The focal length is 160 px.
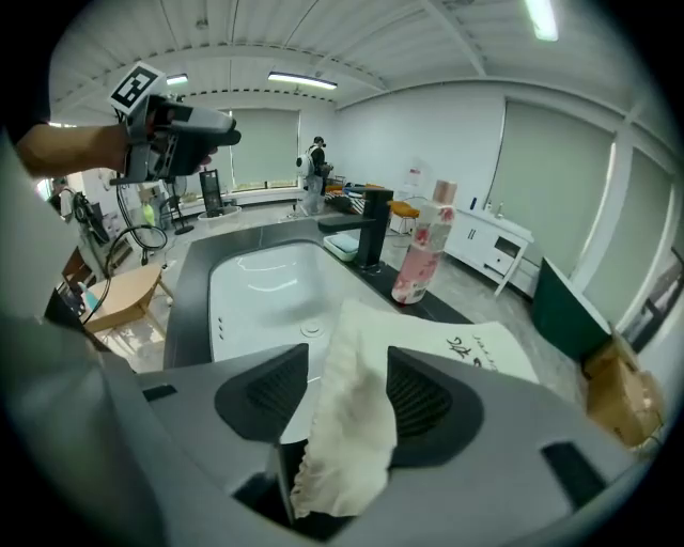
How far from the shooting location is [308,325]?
0.26 metres

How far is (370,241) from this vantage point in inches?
13.38

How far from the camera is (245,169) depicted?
3.30 m

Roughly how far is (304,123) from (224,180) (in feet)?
8.20

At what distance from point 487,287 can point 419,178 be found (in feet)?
6.38

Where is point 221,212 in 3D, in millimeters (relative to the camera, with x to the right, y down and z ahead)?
(-1736, -831, 1905)

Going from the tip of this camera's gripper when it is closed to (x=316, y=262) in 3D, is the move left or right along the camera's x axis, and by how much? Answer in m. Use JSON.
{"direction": "left", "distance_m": 0.068}

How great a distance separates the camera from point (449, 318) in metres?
0.26

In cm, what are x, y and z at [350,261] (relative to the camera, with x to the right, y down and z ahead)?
(1.5, -2.3, 40.0)

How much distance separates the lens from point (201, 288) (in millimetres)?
270

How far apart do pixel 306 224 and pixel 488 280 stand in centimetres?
240.1

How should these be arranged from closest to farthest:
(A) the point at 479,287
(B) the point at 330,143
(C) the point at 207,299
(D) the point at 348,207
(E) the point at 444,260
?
(C) the point at 207,299 < (A) the point at 479,287 < (E) the point at 444,260 < (D) the point at 348,207 < (B) the point at 330,143

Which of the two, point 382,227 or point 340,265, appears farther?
point 340,265

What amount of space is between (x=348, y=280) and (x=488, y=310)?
178.7 cm

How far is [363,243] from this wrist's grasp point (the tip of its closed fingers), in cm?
27.7

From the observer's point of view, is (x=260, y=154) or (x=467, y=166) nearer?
(x=467, y=166)

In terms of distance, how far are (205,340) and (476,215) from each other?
229.8 centimetres

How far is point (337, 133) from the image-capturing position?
371.5 centimetres

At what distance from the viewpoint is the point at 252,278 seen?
344 mm

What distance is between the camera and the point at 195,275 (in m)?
0.30

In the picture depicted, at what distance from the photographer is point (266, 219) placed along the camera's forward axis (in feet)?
9.57

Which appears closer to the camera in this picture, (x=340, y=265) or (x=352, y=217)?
(x=352, y=217)

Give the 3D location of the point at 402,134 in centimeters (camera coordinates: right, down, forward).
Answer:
(106.8, -249.5, 233.7)

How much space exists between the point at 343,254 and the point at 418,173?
2.70m

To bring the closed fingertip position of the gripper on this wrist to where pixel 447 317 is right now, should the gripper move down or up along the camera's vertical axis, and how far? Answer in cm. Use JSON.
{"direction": "down", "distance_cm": 3.5}

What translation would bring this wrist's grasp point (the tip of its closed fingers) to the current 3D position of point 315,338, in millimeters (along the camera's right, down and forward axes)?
(-37, 53, 134)

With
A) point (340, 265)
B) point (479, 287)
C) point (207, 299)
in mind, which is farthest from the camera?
point (479, 287)
